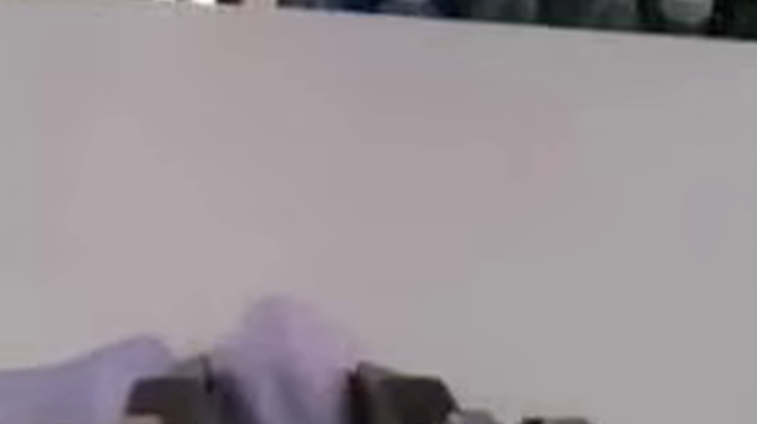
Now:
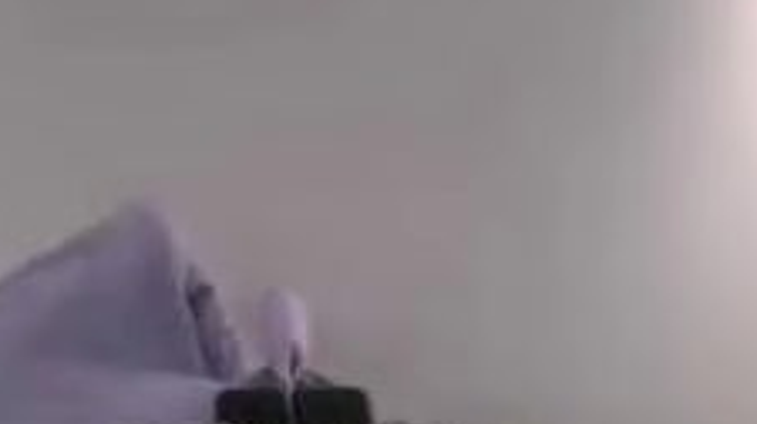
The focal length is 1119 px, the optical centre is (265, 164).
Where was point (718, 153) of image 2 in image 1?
out of view
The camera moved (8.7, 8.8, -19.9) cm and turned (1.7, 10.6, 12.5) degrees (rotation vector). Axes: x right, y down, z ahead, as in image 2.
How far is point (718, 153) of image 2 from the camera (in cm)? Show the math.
In image 1: out of view, so can't triangulate
Depth by eye: about 33.6 cm
